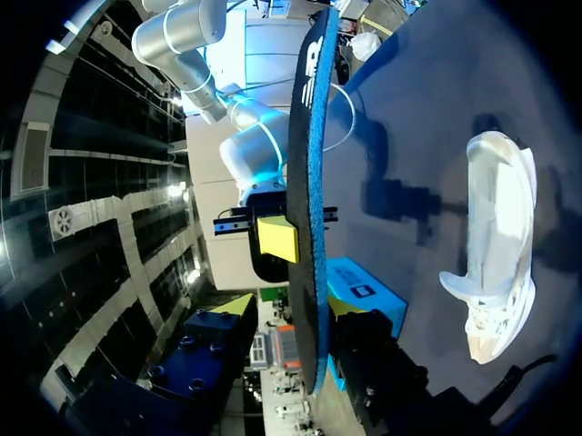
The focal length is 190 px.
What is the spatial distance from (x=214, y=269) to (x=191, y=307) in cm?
724.4

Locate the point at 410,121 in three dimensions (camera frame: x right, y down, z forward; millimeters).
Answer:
(252, -211, 300)

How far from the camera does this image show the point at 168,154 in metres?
6.745

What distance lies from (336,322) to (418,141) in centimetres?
37.7

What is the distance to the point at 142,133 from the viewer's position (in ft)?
16.005

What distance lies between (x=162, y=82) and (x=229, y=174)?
782.3 centimetres

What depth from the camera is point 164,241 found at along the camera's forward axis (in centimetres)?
664.1

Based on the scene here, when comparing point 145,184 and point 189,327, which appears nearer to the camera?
point 189,327

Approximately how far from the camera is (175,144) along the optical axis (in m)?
6.687

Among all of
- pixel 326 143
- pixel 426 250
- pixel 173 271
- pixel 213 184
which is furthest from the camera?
pixel 173 271

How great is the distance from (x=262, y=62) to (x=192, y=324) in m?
2.529

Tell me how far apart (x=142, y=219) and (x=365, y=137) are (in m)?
7.458

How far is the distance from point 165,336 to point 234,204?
7.115 meters

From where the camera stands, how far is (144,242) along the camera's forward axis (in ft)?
18.082

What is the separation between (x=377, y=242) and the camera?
495 mm

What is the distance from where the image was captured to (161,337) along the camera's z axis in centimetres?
517.0

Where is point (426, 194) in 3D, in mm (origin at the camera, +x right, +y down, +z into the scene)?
(264, -53, 298)

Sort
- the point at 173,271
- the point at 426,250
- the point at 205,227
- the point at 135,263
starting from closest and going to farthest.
the point at 426,250
the point at 205,227
the point at 135,263
the point at 173,271

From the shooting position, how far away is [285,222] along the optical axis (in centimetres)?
12.6

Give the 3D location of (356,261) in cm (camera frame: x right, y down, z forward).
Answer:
(23.3, 13.3, 62.7)

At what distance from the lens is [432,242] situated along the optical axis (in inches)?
11.41

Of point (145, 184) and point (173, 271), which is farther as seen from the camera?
point (173, 271)

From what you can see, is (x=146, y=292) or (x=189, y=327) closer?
(x=189, y=327)
